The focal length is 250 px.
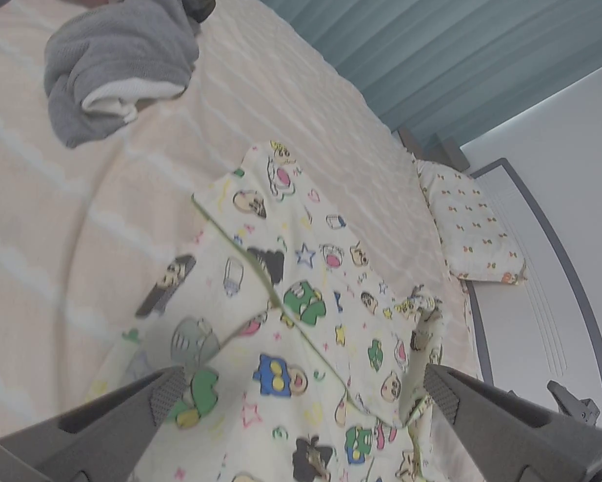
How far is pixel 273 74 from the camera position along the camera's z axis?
0.508 metres

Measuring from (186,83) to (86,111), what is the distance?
147 millimetres

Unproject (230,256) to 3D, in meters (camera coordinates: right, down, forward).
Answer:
(-0.067, 0.015, 0.238)

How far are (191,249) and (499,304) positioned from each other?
1.136 m

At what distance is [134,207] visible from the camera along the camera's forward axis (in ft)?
0.641

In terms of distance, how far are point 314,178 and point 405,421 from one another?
1.342 ft

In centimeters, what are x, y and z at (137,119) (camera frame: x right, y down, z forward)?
(-17.5, -13.0, 22.6)

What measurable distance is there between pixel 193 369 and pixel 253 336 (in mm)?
59

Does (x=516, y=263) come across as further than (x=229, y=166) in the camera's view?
Yes

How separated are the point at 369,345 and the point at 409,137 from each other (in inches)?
60.02

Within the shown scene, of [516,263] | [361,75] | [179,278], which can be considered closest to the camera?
[179,278]

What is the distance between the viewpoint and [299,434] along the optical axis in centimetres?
20.5

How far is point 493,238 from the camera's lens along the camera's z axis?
0.868 m

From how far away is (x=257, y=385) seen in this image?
20.2 cm

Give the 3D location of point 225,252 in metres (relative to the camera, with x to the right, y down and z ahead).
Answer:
(-0.073, 0.011, 0.236)

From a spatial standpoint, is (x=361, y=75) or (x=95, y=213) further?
(x=361, y=75)

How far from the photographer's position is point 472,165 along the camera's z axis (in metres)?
1.312

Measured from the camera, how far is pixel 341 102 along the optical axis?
30.65 inches

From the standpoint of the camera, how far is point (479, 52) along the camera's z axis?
101.1 centimetres

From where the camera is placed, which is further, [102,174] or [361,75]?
[361,75]

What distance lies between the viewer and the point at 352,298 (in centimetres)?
34.3

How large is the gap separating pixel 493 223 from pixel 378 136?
63.4 cm

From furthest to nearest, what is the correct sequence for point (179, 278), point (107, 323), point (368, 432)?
point (368, 432)
point (179, 278)
point (107, 323)
